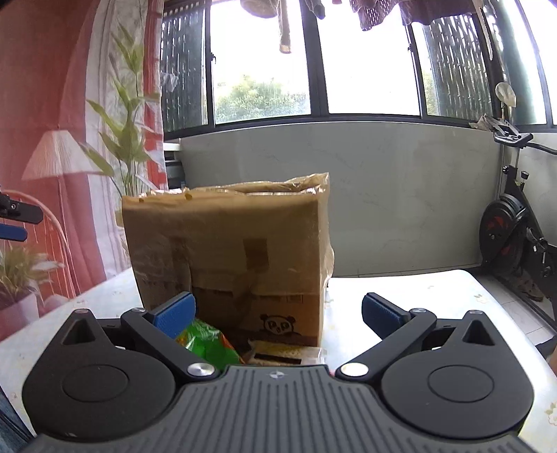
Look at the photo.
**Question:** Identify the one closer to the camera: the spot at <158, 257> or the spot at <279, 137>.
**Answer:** The spot at <158, 257>

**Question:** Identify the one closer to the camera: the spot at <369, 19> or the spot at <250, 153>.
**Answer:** The spot at <369, 19>

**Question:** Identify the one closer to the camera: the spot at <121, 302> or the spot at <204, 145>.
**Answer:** The spot at <121, 302>

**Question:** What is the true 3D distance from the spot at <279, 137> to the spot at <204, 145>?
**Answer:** Approx. 1.6 ft

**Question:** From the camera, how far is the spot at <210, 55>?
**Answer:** Approx. 5.1 ft

